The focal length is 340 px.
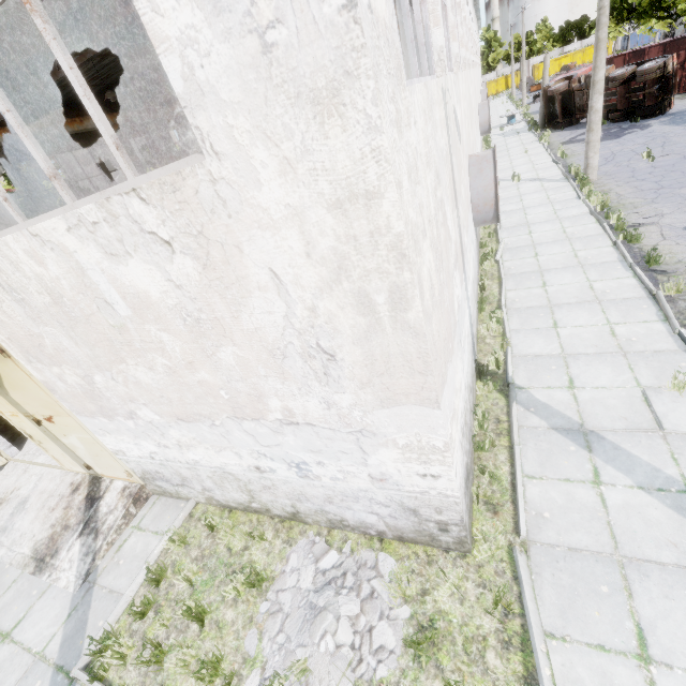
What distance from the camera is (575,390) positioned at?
6391mm

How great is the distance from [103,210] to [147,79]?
21501 millimetres

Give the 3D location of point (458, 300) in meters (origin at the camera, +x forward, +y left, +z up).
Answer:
(5.07, -1.70, 0.63)

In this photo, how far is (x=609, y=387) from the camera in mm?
6230

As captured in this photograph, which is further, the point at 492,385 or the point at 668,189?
the point at 668,189

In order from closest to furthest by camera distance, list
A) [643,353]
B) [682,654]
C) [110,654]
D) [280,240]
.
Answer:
[280,240] < [682,654] < [110,654] < [643,353]

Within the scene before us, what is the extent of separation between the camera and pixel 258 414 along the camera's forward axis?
13.9ft

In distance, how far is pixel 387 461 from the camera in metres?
4.00

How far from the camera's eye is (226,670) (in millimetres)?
4492

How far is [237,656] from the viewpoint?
4582 mm

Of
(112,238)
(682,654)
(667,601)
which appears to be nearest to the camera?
(112,238)

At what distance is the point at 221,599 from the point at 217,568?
1.69 feet

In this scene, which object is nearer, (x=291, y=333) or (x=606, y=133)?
(x=291, y=333)

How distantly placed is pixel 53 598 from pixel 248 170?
821 cm

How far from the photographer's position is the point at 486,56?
233 feet

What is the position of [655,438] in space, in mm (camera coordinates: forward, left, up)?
(5254, -4786, -1469)

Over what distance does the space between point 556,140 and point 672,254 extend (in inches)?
719

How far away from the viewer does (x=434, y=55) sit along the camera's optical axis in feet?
17.4

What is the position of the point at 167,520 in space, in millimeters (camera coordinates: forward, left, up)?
(6770, 3459, -3501)

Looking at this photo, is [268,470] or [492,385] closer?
[268,470]

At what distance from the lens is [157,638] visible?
4922 millimetres

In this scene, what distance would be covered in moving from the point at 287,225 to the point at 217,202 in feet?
1.94

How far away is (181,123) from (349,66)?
2757 centimetres
